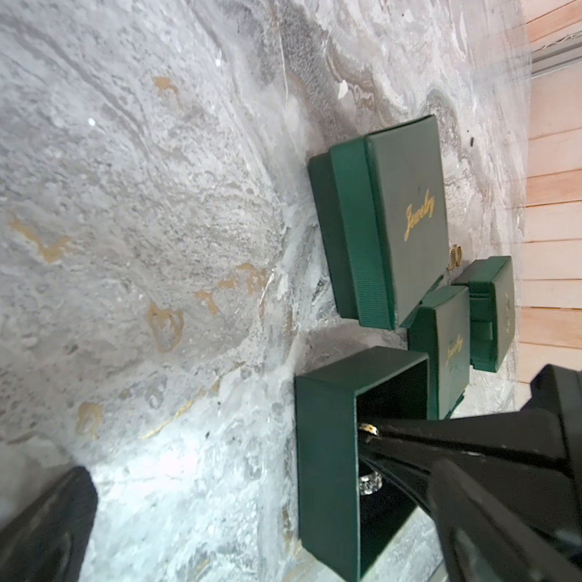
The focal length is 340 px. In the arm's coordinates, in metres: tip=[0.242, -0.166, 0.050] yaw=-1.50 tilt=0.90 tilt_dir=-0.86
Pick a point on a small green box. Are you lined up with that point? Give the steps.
Small green box: at (487, 277)
Spot straight below the gripper: (190, 440)
Offset right in the picture ~ 0.293 m
Offset up in the picture ~ 0.059 m
Picture right, in the arm's axes = (cos(yaw), sin(yaw)) = (cos(-1.50), sin(-1.50)) = (0.071, -0.997)
Picture up, in the arm's axes = (-sin(yaw), cos(yaw)) = (0.997, 0.071)
Move = offset right * picture right + offset up * picture up = 0.293 * (0.071, -0.997) + 0.059 * (0.997, 0.071) = (0.080, -0.288) m
New position = tip + move = (0.242, -0.166) + (0.080, -0.288) = (0.322, -0.454) m
Length of the move = sqrt(0.080**2 + (-0.288)**2) = 0.299 m
Lined up (within 0.02 m)? 0.299 >= 0.02, so no
